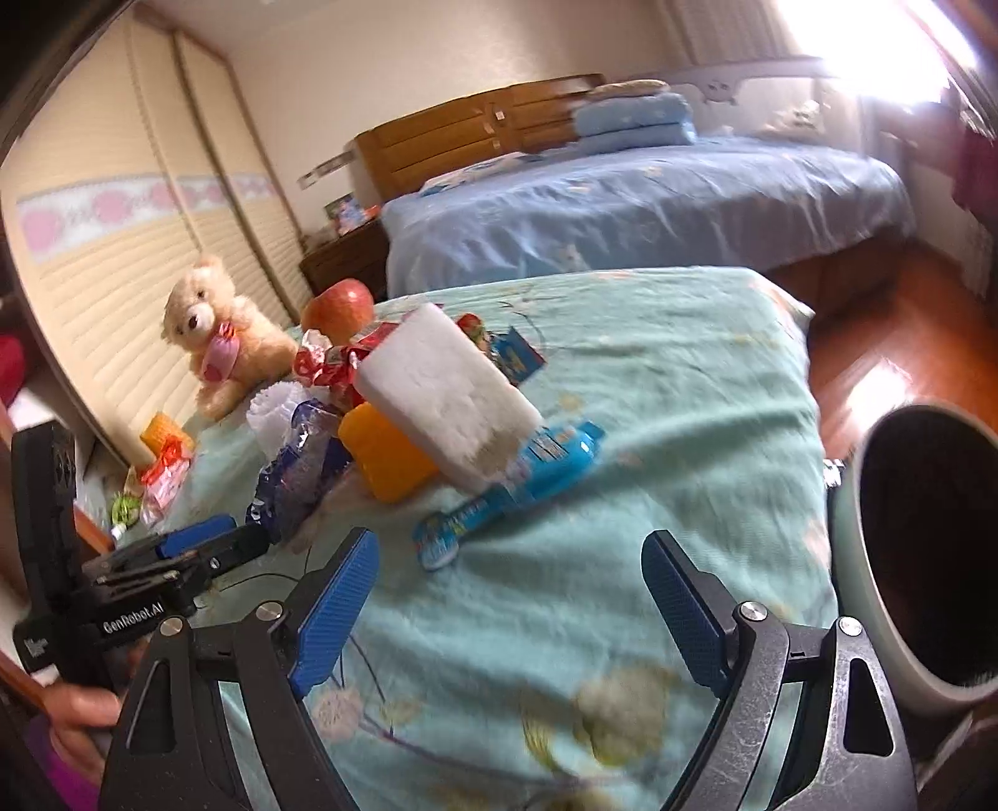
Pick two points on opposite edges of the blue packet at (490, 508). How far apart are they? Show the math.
Actual size: about 10.9 cm
Edge pixels: (421, 564), (597, 425)
Size in the image = sqrt((597 - 421)^2 + (564 - 425)^2) = 224 px
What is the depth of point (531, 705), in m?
0.112
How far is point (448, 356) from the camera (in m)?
0.164
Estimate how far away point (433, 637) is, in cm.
14.4
